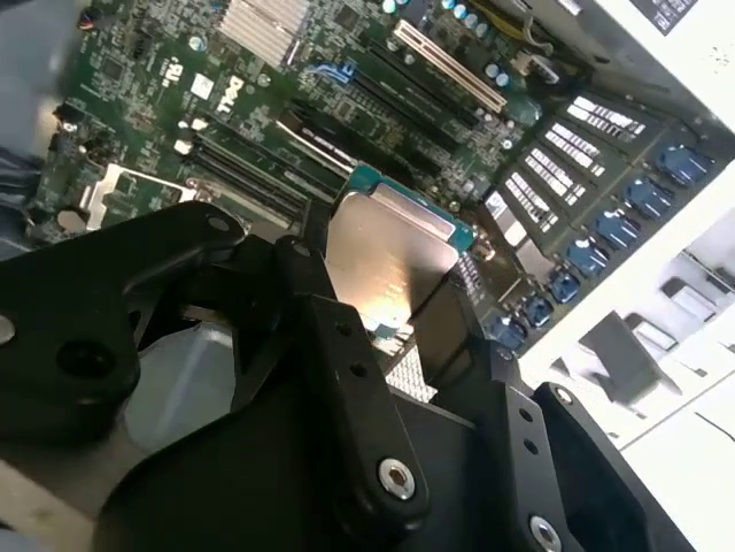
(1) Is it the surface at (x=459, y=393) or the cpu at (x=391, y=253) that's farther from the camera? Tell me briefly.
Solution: The cpu at (x=391, y=253), by depth.
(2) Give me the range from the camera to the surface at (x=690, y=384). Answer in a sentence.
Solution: It's 495 mm away.
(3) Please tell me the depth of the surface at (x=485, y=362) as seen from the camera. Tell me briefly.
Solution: 112 mm.
